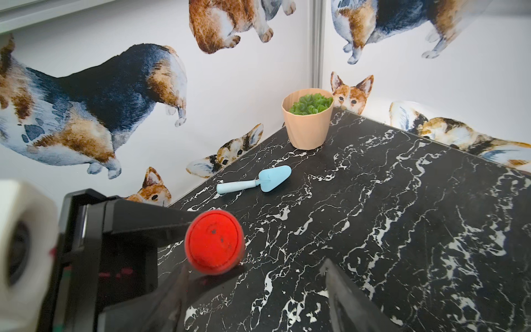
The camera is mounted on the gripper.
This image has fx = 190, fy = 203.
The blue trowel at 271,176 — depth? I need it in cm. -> 48.8 cm
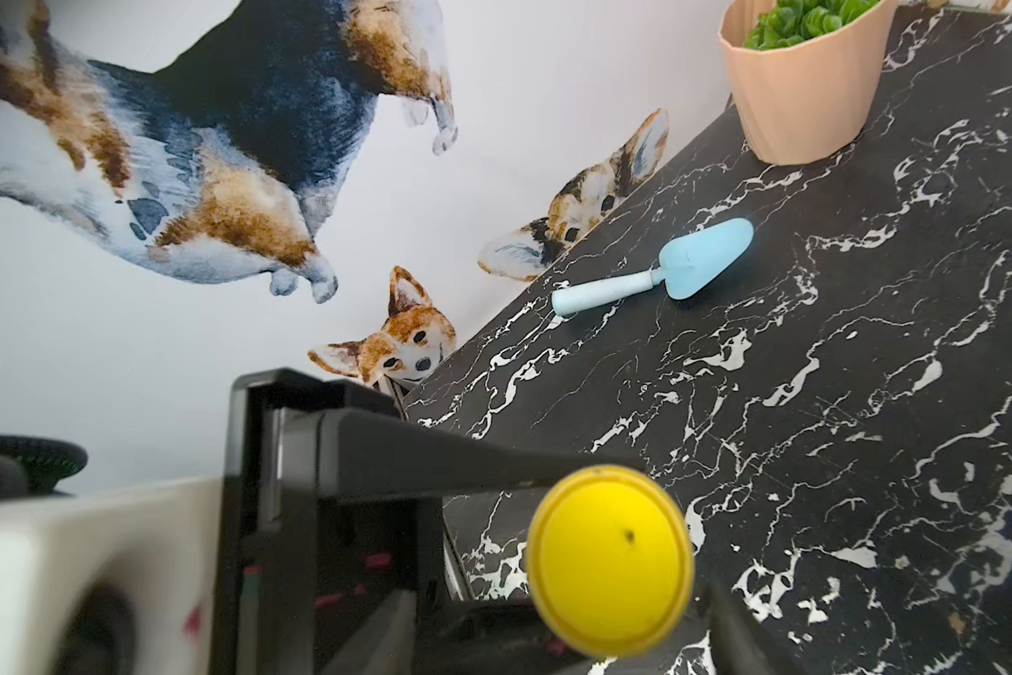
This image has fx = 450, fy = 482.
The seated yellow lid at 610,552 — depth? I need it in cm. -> 9.0 cm
